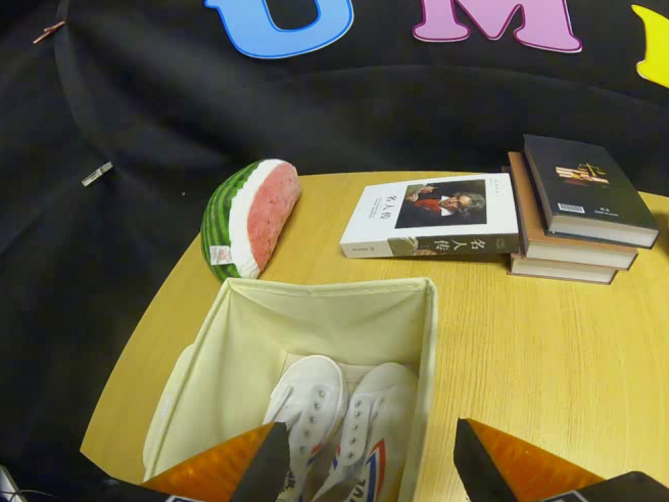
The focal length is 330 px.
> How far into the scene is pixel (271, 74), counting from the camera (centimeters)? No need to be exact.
About 64 centimeters
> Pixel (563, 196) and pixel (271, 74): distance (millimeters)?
About 635 millimeters
